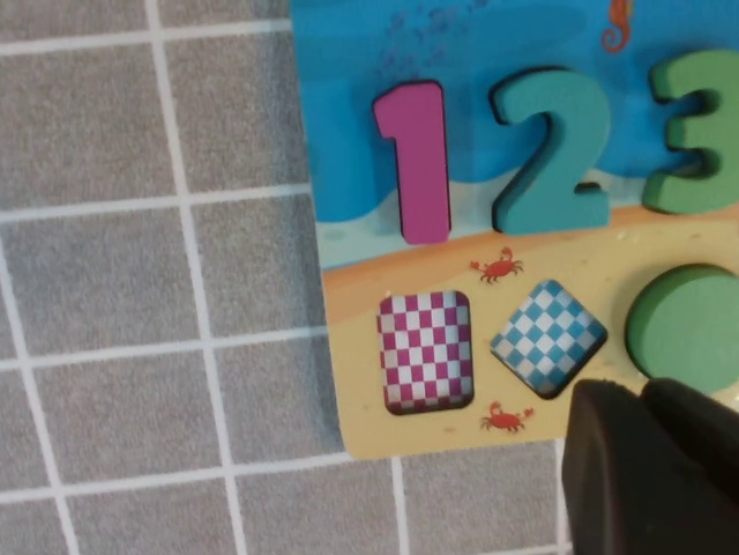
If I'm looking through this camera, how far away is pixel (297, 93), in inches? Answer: 6.7
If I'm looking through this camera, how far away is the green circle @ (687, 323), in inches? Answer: 7.3
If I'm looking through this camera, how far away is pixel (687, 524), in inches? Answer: 2.7
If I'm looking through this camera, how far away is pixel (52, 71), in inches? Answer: 6.6
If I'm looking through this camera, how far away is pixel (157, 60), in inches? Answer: 6.6
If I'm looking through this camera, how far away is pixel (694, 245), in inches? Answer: 7.1
